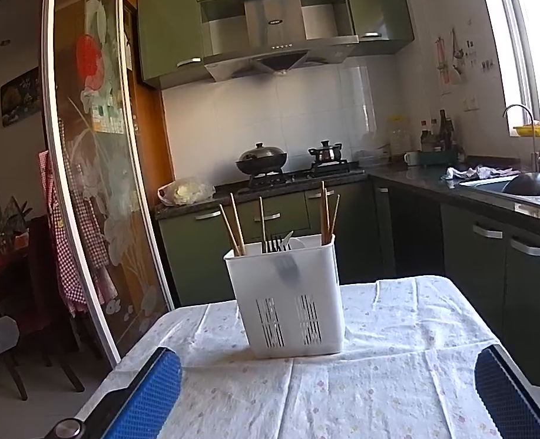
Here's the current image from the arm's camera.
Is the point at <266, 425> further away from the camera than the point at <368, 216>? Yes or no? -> No.
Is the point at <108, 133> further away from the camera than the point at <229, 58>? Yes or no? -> No.
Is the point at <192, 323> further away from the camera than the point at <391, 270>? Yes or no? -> No.
